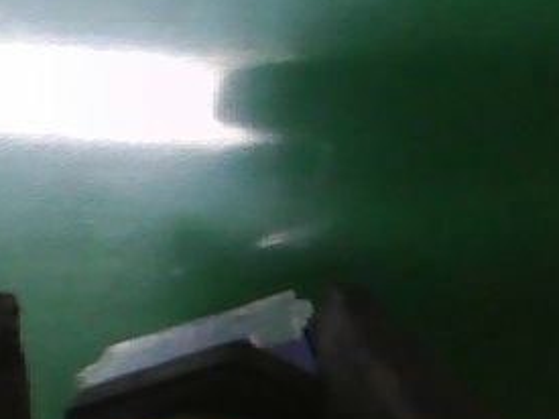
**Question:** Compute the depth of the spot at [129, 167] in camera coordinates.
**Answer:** About 19.1 cm

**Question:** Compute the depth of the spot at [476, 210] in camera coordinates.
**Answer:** About 19.0 cm

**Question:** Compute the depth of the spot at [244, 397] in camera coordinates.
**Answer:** About 10.9 cm

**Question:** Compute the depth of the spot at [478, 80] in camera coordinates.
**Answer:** About 18.7 cm

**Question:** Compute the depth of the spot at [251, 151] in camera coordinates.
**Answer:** About 19.0 cm

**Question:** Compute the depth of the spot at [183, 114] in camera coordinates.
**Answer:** About 18.9 cm

